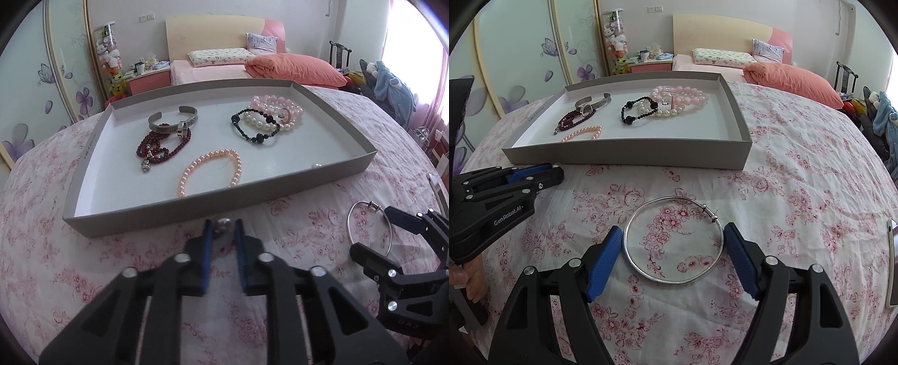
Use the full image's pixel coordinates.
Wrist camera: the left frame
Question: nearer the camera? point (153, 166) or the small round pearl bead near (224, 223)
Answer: the small round pearl bead near (224, 223)

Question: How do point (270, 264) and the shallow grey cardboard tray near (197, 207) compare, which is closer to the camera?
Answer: point (270, 264)

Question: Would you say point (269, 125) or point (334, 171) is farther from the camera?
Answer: point (269, 125)

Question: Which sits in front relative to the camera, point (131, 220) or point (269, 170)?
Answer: point (131, 220)

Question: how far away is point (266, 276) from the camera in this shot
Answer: about 69 mm

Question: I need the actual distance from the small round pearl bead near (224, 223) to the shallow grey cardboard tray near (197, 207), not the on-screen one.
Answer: about 25 mm

